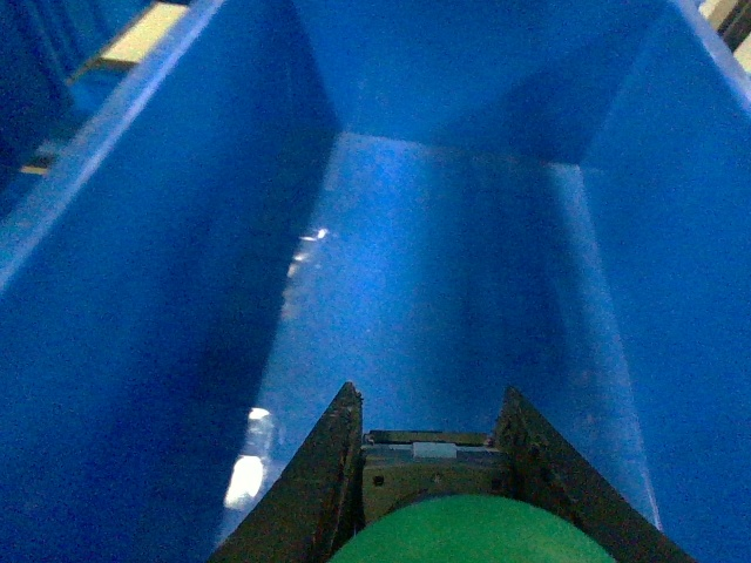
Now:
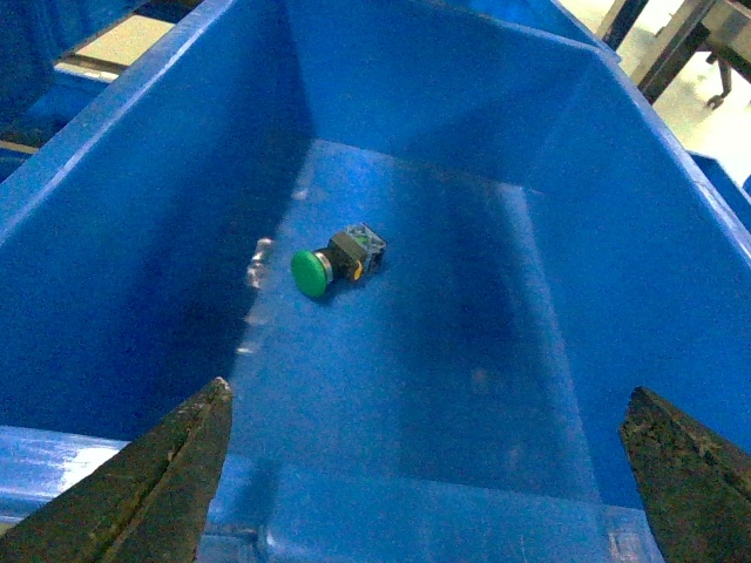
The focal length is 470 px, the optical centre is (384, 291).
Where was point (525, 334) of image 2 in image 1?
[580, 359]
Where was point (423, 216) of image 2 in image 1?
[461, 215]
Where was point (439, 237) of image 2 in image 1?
[480, 241]
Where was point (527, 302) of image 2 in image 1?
[584, 315]
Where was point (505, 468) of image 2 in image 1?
hidden
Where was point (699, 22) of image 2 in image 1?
out of view
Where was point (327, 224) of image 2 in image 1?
[353, 238]
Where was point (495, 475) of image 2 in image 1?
hidden
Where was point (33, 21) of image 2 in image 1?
[39, 41]
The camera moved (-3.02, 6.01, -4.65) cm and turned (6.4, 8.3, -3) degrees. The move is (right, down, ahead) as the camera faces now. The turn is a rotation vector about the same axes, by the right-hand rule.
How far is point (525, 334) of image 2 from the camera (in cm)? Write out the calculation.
Same point in image 1: (580, 359)
Lens distortion: small
With the camera's turn undone = (580, 359) rotated by (-6.4, -8.3, 3) degrees = (503, 417)
Shift in y = 417 - 334 = 83 px
Pixels from centre = 417 - 291 = 126 px
Depth = (focal length · move down - pixels from centre · move ahead) / shift = (470 · 6.01 - 126 · (-4.65)) / 83 = (2824.7 - (-585.9)) / 83 = 3410.6 / 83 = 41.1 cm
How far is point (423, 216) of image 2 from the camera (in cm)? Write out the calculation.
Same point in image 1: (461, 215)
Lens distortion: small
With the camera's turn undone = (461, 215) rotated by (-6.4, -8.3, 3) degrees = (394, 271)
Shift in y = 271 - 216 = 55 px
Pixels from centre = 271 - 291 = -20 px
Depth = (focal length · move down - pixels from centre · move ahead) / shift = (470 · 6.01 - (-20) · (-4.65)) / 55 = (2824.7 - 93) / 55 = 2731.7 / 55 = 49.7 cm
